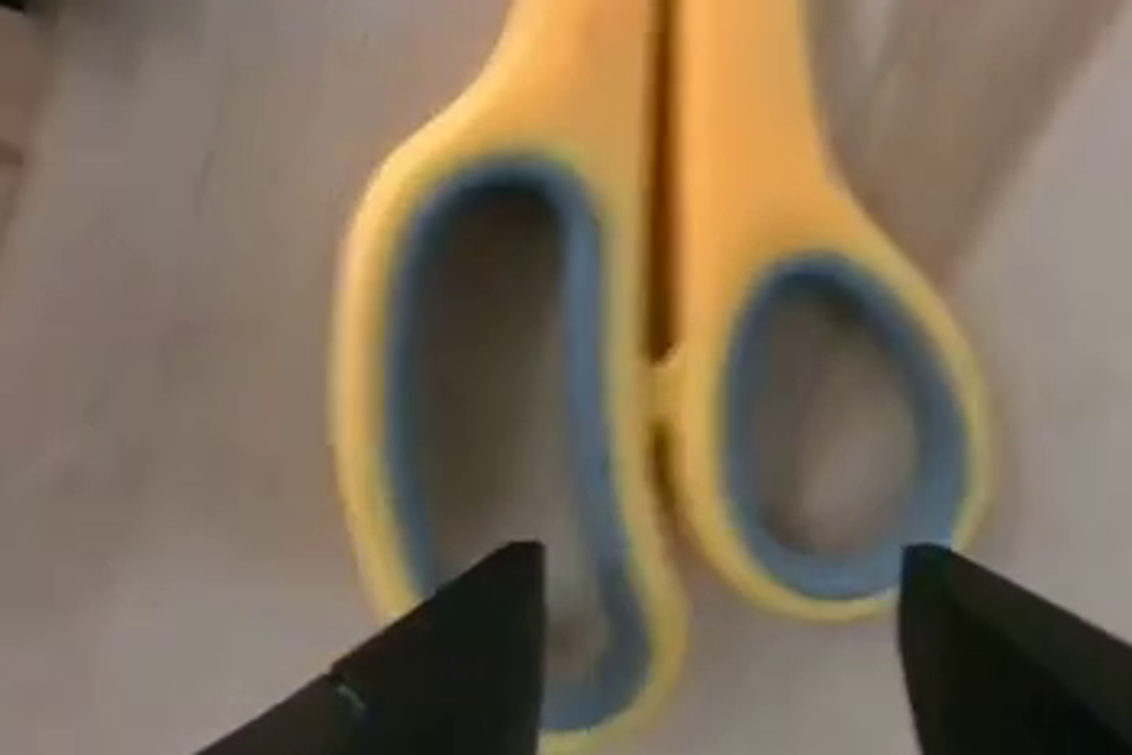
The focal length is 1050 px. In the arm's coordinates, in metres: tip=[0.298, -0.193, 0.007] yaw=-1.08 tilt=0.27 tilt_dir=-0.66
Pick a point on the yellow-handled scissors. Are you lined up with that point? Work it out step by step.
Yellow-handled scissors: at (659, 375)
Spot straight below the gripper: (708, 552)
Offset right in the image ≈ -0.006 m
Offset up in the image ≈ 0.021 m
Image right, in the arm's axes = (cos(yaw), sin(yaw)) = (cos(-1.08), sin(-1.08)) = (0.471, -0.882)
Image up, in the arm's axes = (-sin(yaw), cos(yaw)) = (0.882, 0.471)
Move = offset right × image right + offset up × image up = -0.006 × (0.471, -0.882) + 0.021 × (0.882, 0.471) = (0.016, 0.015) m
Target = tip + move = (0.298, -0.193) + (0.016, 0.015) = (0.314, -0.178) m
Length of the move = √(0.016² + 0.015²) = 0.022 m
Lined up (within 0.02 m)? 0.022 ≥ 0.02, so no
